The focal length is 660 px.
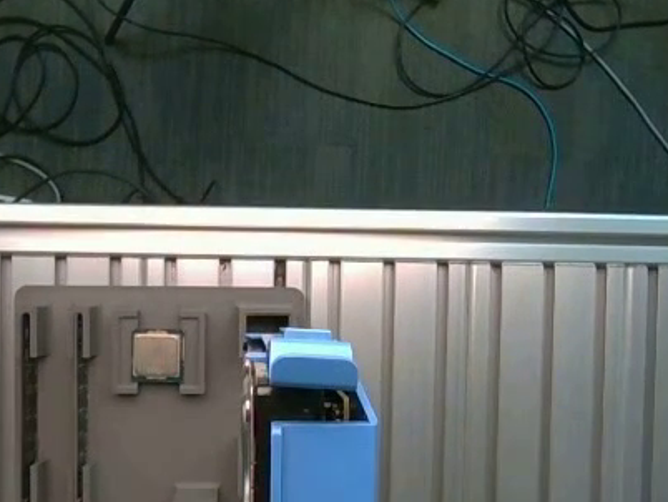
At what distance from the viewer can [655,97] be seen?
1431mm

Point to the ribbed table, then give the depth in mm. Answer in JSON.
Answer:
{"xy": [564, 452], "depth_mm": 490}

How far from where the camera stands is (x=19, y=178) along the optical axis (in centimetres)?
124.8

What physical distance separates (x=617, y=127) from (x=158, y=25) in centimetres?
94.3

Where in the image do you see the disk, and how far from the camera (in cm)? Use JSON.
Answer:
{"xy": [323, 467], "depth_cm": 11.7}

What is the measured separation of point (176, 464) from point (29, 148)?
1.009m

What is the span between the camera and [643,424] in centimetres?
49.9

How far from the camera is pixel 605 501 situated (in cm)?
49.1

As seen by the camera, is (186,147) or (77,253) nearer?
(77,253)

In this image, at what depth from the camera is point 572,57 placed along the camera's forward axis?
1410 mm

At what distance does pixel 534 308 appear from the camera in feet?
1.625

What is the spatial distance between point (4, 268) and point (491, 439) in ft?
1.227

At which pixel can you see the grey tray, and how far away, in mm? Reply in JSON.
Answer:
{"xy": [158, 452], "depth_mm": 443}

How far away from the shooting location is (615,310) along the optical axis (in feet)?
1.648

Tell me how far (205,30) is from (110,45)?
188mm

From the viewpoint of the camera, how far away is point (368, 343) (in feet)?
1.570

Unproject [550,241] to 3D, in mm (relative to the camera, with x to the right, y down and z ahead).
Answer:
(157, -5, 501)

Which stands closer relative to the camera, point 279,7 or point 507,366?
point 507,366

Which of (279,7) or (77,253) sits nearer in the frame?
(77,253)

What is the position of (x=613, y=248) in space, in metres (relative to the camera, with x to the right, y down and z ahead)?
(0.203, -0.001, 0.505)
